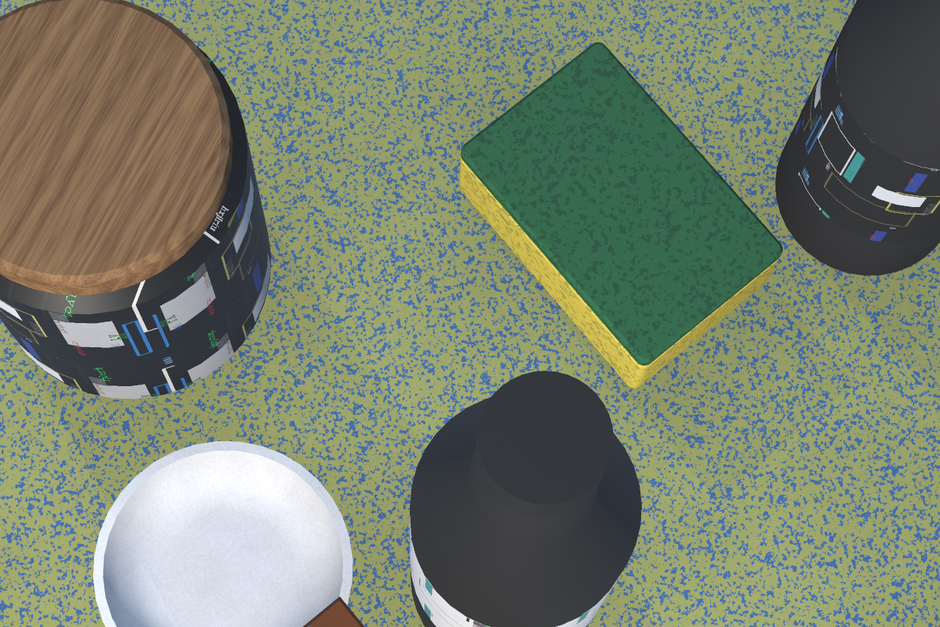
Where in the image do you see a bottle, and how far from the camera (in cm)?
[523,509], 52.6 cm

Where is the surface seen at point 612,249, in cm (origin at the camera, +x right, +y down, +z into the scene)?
(4.4, -2.0, 72.8)

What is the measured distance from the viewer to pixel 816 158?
2.326 ft

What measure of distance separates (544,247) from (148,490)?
0.473ft

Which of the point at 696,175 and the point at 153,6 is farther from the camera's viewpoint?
the point at 153,6

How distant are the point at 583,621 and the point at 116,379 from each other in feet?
0.55

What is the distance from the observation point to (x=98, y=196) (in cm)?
62.7

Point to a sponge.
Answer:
(617, 214)

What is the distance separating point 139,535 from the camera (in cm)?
73.5

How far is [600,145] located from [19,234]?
0.651ft

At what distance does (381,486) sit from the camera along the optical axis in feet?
2.46

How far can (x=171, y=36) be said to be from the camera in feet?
2.09

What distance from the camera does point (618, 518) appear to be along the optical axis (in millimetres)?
590

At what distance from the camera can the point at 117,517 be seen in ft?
2.38

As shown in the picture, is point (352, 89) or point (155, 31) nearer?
point (155, 31)

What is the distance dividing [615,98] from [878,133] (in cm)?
11.3

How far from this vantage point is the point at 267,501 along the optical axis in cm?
74.1

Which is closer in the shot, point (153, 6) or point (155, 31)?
point (155, 31)

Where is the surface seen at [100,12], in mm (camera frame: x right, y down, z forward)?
(-100, -82, 639)
